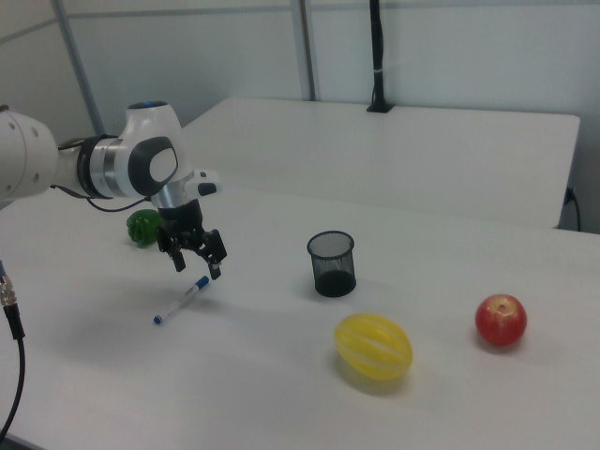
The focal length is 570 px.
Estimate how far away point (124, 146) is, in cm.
88.8
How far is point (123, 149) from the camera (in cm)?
88.4
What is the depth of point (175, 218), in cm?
102.5
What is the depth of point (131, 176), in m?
0.879
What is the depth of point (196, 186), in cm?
101.0
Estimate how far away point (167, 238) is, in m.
1.124
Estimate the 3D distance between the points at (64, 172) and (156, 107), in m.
0.179
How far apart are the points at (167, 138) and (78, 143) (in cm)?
14.2
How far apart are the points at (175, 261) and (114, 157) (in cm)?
30.5
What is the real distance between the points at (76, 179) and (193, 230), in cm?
22.8
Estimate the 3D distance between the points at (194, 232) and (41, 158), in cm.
39.3
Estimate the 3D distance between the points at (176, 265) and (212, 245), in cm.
13.2
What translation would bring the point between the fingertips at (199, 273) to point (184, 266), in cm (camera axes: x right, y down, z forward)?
-3.5, -1.1, 2.5
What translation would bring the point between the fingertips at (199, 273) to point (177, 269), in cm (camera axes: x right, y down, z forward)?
-4.5, -0.6, 1.3
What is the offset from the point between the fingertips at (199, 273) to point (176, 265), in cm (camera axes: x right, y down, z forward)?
-4.6, -1.4, 0.8
